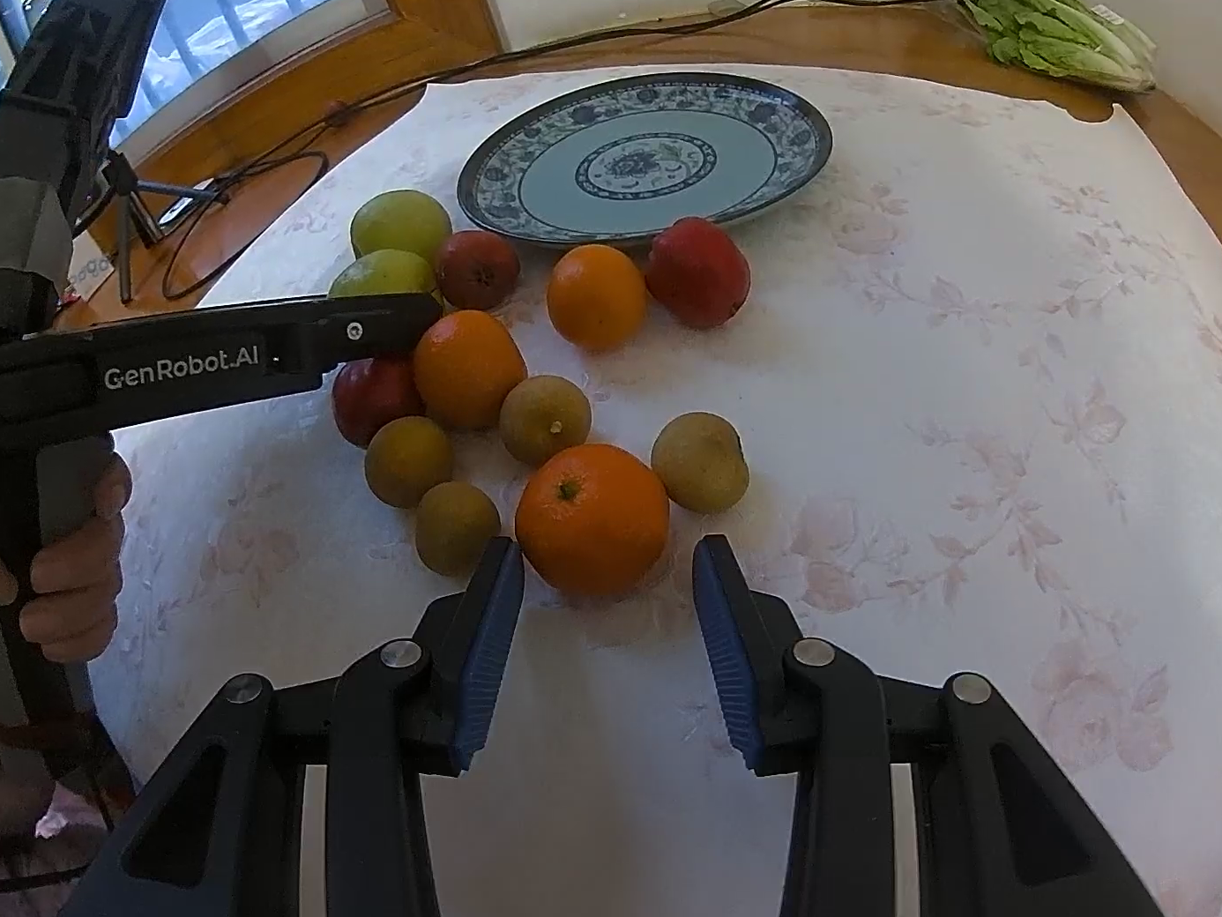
From where this photo was taken, how far away is the blue patterned plate seen at (616, 159)? Answer in a sentence.
In camera coordinates, the blue patterned plate seen at (616, 159) has a depth of 9.8 inches.
Checking: how far is the brown fruit seen at (479, 266) from my camera right now? Answer in a sentence.
The camera is separated from the brown fruit seen at (479, 266) by 7.4 inches.
I need the width of the red fruit seen at (699, 274). Answer in a sentence.
The red fruit seen at (699, 274) is roughly 1.3 inches across.
